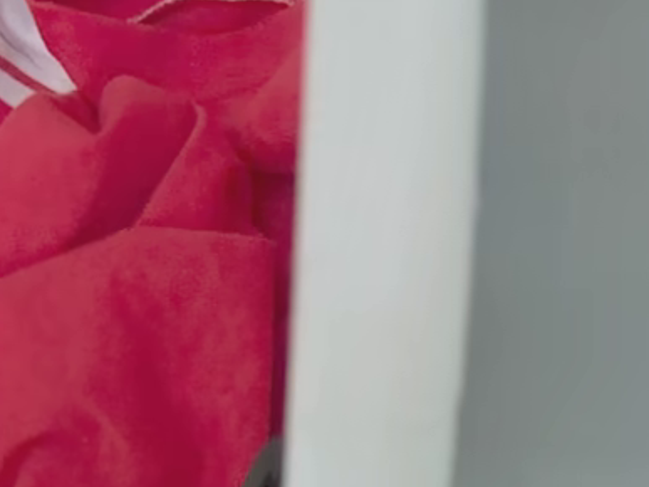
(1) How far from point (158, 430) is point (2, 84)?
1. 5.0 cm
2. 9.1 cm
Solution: 2
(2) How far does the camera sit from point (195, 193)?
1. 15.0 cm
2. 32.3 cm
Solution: 1
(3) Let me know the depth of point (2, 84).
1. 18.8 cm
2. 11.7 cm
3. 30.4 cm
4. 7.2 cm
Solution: 1
